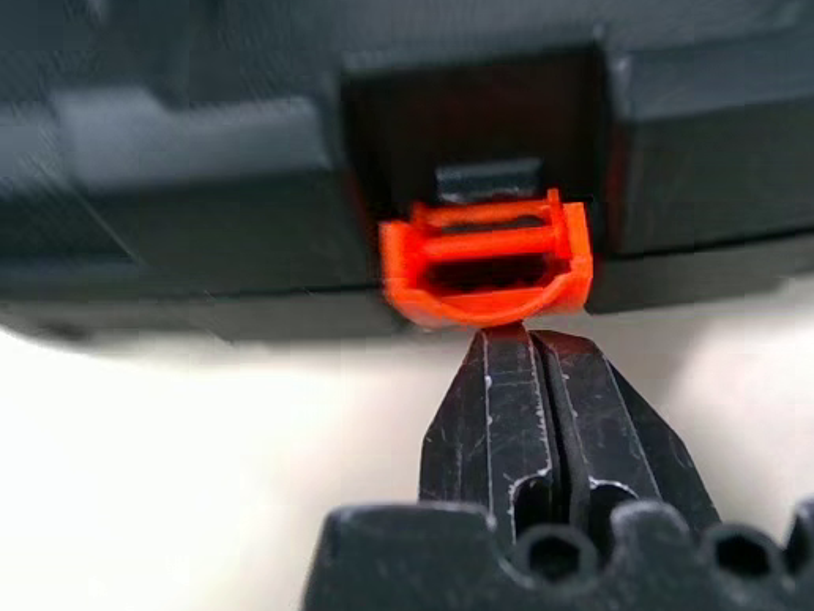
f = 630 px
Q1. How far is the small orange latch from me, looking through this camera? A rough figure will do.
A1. 0.08m.

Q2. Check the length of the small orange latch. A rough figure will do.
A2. 0.03m.

